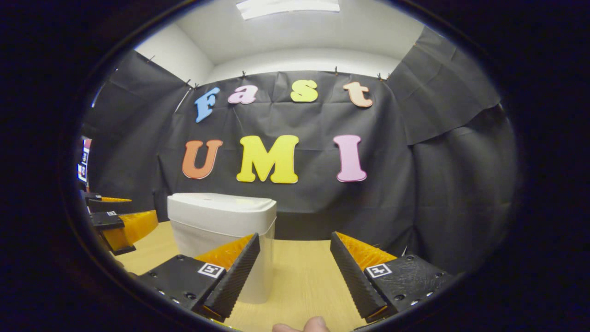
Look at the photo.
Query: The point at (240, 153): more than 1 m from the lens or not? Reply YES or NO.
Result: NO.
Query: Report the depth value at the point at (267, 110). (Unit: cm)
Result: The depth is 85.4 cm.
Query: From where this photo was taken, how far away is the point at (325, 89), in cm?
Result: About 86.4 cm from the camera.
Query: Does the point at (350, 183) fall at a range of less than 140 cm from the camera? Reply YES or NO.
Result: YES.
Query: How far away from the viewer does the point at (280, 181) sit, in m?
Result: The point at (280, 181) sits about 0.767 m away.
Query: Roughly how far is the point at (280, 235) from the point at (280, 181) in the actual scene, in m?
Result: It comes to 0.333 m.
